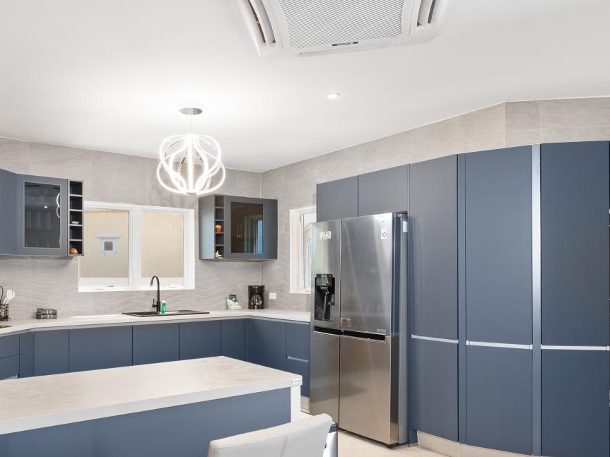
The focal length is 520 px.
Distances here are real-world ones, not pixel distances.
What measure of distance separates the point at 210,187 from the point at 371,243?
2.27 meters

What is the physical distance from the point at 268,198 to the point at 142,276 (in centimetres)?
176

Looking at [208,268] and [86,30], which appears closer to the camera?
[86,30]

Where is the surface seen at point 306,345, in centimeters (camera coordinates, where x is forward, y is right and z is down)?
(473, -1, 110)

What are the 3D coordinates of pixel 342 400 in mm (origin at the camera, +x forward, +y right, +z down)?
(4162, 288, 1407)

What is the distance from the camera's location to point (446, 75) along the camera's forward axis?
11.3 feet

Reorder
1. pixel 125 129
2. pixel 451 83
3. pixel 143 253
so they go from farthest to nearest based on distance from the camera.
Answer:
pixel 143 253
pixel 125 129
pixel 451 83

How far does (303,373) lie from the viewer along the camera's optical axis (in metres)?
4.76

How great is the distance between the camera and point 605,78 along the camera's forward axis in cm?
366

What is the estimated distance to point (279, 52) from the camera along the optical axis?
2781mm

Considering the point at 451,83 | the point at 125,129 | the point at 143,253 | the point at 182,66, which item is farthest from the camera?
the point at 143,253

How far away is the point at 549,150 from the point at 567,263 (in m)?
0.74

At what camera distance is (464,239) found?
3.78 metres

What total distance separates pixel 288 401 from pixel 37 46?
2.28m

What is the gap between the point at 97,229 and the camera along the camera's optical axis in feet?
16.6

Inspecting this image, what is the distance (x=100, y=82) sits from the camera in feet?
10.7

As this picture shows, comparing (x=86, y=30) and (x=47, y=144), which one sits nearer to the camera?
(x=86, y=30)

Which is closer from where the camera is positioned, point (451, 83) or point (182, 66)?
point (182, 66)

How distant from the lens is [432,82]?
3.58 m

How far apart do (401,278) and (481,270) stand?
0.56 meters

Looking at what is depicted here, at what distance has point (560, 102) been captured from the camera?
4038 mm

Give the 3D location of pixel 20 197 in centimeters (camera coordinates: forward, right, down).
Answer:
(415, -243, -26)

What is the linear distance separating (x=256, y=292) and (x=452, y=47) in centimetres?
365
